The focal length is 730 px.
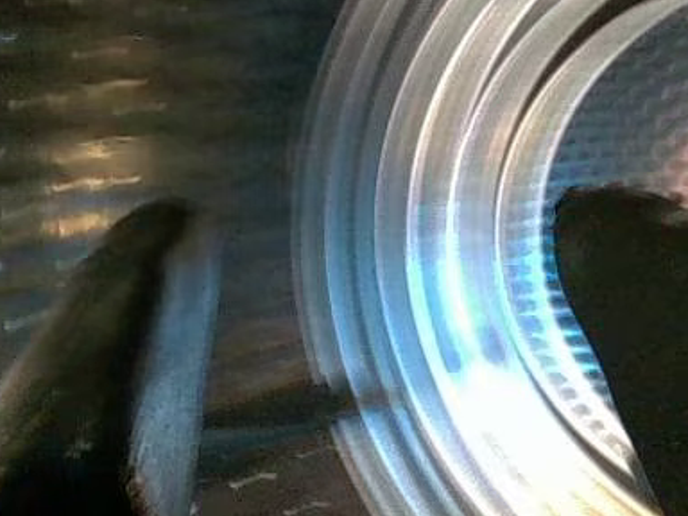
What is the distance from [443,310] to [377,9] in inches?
8.46

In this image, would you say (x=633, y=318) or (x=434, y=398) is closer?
(x=633, y=318)

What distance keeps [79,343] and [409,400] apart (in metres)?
0.47

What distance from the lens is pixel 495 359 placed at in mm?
524

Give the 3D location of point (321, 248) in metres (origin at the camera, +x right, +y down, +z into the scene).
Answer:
(-0.017, -0.008, 0.525)

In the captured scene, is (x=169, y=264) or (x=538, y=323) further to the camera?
(x=538, y=323)

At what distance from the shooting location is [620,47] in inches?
17.90

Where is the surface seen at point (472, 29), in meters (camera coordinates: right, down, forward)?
(0.083, -0.149, 0.460)

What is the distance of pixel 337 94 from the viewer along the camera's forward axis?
0.50 metres

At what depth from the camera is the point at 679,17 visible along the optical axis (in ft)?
1.43

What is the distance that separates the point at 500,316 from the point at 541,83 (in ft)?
0.54

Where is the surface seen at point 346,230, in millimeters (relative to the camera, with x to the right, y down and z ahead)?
(2, -21, 521)

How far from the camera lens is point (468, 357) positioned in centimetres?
52.3

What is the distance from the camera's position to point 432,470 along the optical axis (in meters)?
0.51

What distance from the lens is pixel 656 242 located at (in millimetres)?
79

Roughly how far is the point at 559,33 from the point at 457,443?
11.21 inches

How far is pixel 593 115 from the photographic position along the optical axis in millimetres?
476

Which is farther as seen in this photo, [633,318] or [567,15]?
[567,15]

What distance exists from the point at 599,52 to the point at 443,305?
200 millimetres

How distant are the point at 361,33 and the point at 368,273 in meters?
0.17

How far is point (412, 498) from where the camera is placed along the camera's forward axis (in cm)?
51.5
